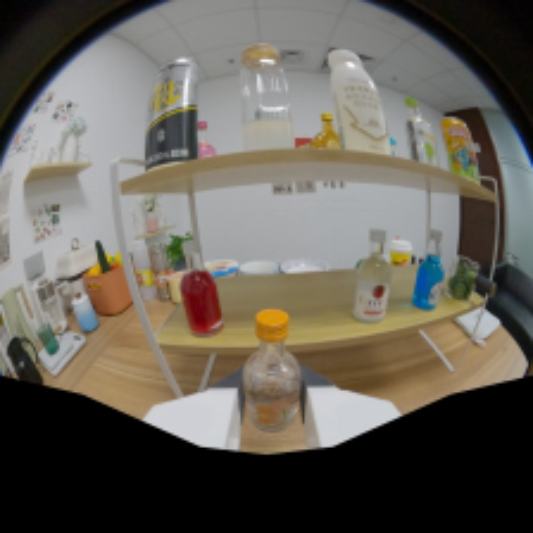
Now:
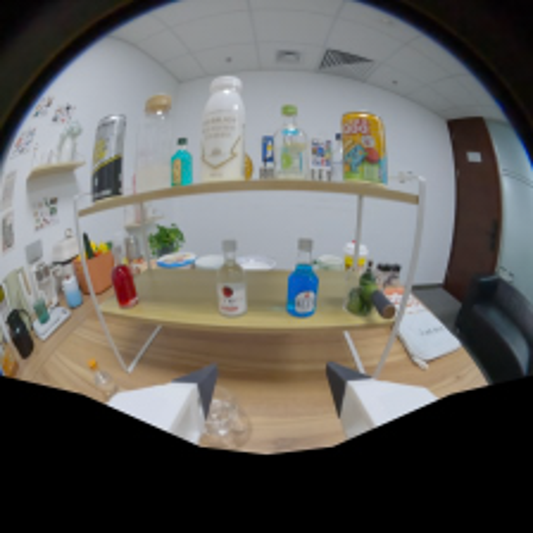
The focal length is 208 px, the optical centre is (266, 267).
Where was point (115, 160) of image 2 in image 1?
[190, 112]
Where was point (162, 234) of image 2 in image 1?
[177, 244]
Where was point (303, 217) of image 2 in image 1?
[318, 219]
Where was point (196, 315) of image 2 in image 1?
[330, 329]
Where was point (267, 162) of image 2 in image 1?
hidden
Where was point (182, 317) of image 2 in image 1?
[314, 336]
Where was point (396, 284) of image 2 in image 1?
hidden
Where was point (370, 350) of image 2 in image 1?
[441, 339]
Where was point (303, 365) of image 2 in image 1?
[396, 364]
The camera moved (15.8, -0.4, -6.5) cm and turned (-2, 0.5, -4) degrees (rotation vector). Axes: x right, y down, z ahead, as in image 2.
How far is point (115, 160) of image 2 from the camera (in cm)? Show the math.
In image 1: (190, 112)
Lens distortion: too large to triangulate
Depth by eye ≈ 20.6 cm
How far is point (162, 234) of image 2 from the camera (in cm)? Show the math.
In image 1: (177, 244)
Lens distortion: too large to triangulate
Depth by eye ≈ 138.2 cm
